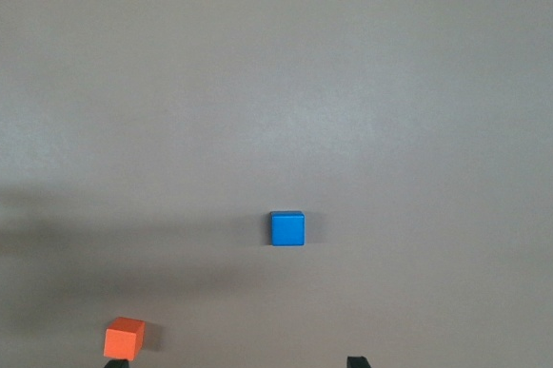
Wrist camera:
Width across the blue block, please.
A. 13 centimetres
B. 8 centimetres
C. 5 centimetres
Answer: C
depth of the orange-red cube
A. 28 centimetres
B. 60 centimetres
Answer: B
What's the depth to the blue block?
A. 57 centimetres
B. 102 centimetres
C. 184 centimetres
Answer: A
